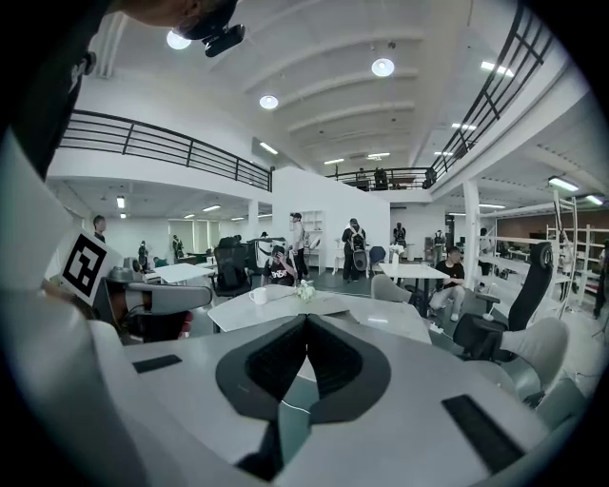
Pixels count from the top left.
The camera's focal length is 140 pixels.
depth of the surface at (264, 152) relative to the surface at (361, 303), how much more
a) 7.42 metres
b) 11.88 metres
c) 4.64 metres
c) 4.64 metres
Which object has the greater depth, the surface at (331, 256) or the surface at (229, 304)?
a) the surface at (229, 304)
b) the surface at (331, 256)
b) the surface at (331, 256)
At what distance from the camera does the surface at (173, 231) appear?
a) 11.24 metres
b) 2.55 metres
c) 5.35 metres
c) 5.35 metres
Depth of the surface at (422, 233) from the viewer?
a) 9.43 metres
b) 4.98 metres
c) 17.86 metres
b) 4.98 metres
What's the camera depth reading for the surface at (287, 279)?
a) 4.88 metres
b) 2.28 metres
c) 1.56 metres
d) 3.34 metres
b) 2.28 metres
